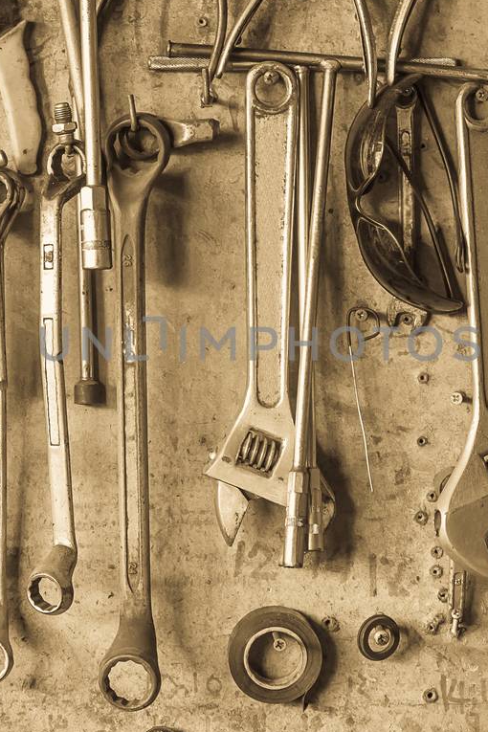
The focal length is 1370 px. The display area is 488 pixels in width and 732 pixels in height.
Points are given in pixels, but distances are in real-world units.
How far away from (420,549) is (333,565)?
14 cm

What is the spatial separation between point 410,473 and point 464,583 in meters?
0.19

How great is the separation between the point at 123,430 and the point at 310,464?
298 mm

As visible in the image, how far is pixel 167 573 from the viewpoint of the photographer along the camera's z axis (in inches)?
86.8

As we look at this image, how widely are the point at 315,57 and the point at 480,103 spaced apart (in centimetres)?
28

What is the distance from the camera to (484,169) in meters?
2.18

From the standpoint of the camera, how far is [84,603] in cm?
222

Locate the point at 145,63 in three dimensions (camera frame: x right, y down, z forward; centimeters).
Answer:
(-16, -49, 223)

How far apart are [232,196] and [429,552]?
66 cm

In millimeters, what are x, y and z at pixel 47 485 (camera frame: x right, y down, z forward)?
(-318, 193, 2226)

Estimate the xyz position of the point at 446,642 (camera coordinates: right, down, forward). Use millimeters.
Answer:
(321, 439, 2186)

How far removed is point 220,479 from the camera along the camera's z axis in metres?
2.12

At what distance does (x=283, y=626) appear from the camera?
2162mm

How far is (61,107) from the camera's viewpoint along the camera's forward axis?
2184mm

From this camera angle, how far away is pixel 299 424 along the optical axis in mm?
2113

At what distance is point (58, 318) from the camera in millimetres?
2154

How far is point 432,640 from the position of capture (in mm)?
2188

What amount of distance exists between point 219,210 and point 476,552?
680 millimetres
